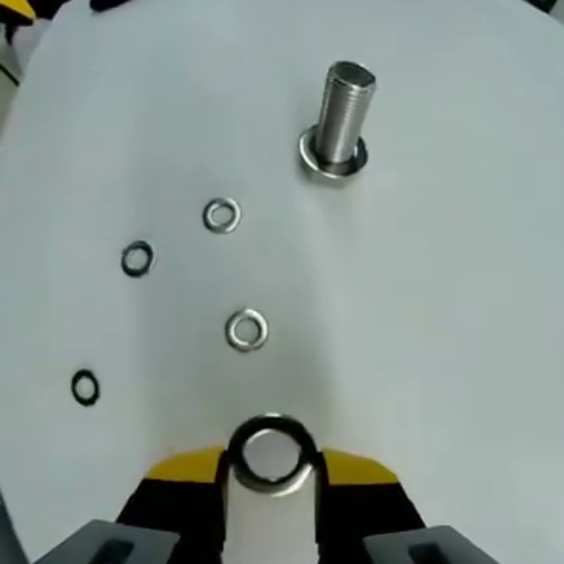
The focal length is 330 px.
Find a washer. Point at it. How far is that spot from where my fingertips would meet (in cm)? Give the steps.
Where the fingertips would meet: at (269, 459), depth: about 12.5 cm
Washer: at (245, 345), depth: about 15.0 cm
Ahead = object depth - fingertip depth = 15.0 - 12.5 = 2.5 cm
Right of the fingertips: about -1.1 cm
Down from the fingertips: about -4.6 cm
Straight-line distance = sqrt(ahead^2 + right^2 + down^2) = sqrt(2.5^2 + (-1.1)^2 + (-4.6)^2) = 5.3 cm
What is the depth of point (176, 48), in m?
0.189
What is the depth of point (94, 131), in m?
0.177
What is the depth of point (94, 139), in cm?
17.6
